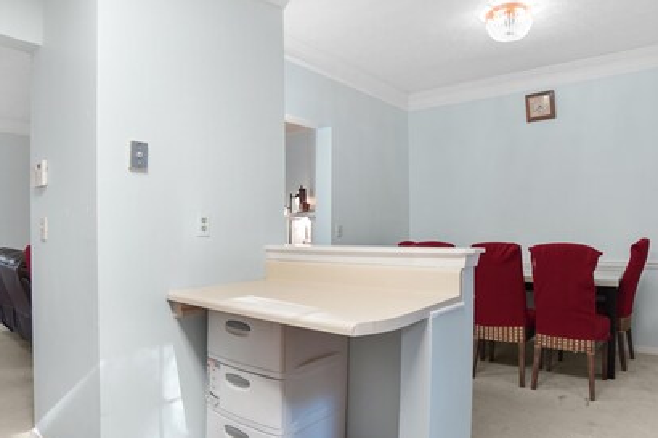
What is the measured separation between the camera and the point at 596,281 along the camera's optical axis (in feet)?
10.1

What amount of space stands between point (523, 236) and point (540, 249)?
1.51 meters

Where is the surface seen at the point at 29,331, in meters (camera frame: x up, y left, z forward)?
(-0.89, 2.36, 3.50)

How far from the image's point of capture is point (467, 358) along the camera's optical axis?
1732 millimetres

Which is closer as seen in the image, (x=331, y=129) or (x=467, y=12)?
(x=467, y=12)

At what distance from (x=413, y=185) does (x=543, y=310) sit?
2393 millimetres

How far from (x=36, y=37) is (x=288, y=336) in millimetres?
1857

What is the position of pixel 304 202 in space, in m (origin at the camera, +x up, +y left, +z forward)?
(0.15, 0.25, 4.58)

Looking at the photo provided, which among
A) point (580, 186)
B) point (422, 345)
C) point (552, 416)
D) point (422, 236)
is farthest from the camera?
point (422, 236)

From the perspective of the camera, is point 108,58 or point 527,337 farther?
point 527,337

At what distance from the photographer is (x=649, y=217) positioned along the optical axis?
371cm

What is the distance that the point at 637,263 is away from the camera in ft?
9.83

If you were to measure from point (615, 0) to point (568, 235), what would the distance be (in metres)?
1.96

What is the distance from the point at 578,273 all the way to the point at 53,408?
2959mm

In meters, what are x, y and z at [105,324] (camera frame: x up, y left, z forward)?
(-0.42, 0.88, 1.74)

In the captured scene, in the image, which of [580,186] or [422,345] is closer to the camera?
[422,345]

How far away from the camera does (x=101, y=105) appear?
1780mm

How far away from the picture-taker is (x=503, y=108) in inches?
175

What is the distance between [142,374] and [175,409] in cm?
24

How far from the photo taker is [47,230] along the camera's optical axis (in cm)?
209

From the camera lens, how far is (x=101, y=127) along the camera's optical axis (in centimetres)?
177

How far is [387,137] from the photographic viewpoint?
4.74 meters

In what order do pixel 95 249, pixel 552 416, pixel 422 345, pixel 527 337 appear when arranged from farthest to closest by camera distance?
1. pixel 527 337
2. pixel 552 416
3. pixel 95 249
4. pixel 422 345
